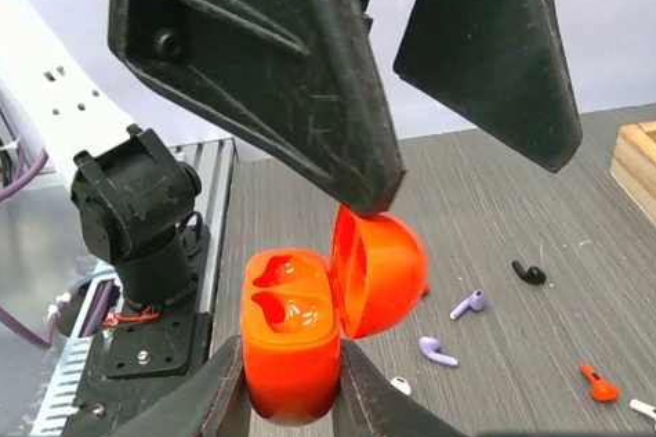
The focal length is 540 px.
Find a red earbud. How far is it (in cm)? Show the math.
Pixel: (598, 385)
Edges: (580, 373), (613, 400)
Apparent size = √((613 − 580)² + (400 − 373)²) = 43 px
Physical size ≈ 2.9 cm
Depth = focal length × physical size ÷ apparent size = 540 × 2.9 ÷ 43 = 36.4 cm
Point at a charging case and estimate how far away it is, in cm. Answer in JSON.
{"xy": [286, 340], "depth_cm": 10.5}
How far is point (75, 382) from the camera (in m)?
0.44
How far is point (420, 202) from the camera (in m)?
0.56
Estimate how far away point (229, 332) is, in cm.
45.9
